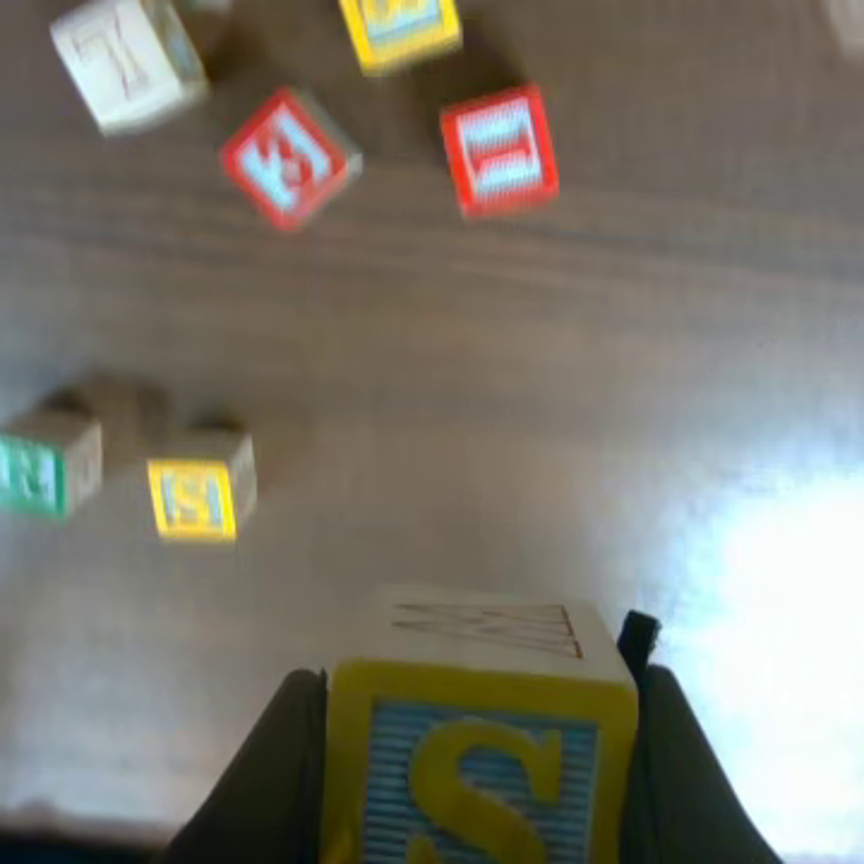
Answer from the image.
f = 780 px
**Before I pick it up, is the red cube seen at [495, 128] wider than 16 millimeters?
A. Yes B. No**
A. Yes

